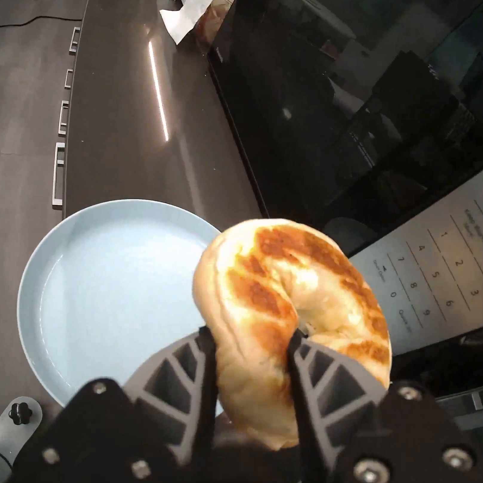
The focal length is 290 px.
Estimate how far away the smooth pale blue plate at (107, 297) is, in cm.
22.7
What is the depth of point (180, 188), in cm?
30.5
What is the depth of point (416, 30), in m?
0.184
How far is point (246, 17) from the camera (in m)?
0.362
